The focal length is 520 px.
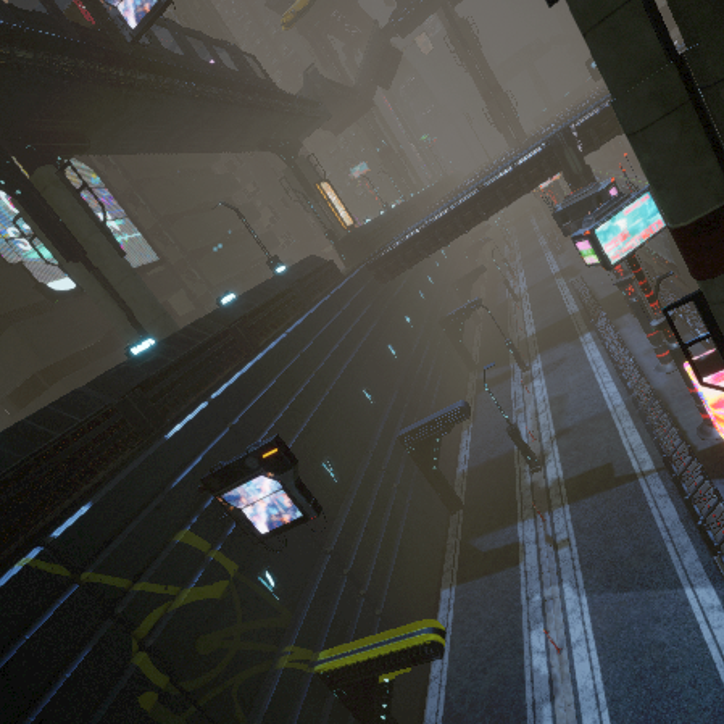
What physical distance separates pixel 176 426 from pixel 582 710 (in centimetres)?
1303

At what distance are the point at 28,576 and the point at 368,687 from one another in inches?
331

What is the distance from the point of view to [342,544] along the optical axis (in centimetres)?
1662

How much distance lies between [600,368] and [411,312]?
514 inches

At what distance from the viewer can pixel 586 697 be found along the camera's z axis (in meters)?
13.3

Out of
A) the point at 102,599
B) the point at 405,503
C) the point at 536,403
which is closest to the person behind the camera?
the point at 102,599

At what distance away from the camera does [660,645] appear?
524 inches

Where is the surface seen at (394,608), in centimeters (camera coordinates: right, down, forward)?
(111, 843, 1722)

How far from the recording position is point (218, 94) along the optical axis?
28.0 metres

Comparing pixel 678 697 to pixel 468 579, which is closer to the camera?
pixel 678 697

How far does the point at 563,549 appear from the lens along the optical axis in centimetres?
1846

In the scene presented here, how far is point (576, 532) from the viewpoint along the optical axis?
739 inches

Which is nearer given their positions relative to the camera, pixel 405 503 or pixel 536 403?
pixel 405 503

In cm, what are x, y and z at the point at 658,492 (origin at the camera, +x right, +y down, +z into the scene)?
(1068, 471, 1807)

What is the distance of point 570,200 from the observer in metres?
23.1

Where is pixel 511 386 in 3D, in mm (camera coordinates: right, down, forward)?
(9940, 1640, 33793)

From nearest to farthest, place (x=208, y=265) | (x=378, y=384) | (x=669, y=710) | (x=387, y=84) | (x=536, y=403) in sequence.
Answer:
(x=669, y=710) < (x=378, y=384) < (x=536, y=403) < (x=208, y=265) < (x=387, y=84)

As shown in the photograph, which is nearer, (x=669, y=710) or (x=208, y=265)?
(x=669, y=710)

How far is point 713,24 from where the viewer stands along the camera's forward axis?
7.90 m

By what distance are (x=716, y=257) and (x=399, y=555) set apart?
14488mm

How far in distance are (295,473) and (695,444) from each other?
52.0 ft

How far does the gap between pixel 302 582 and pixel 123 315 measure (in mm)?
11964

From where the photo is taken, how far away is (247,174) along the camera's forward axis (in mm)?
54228
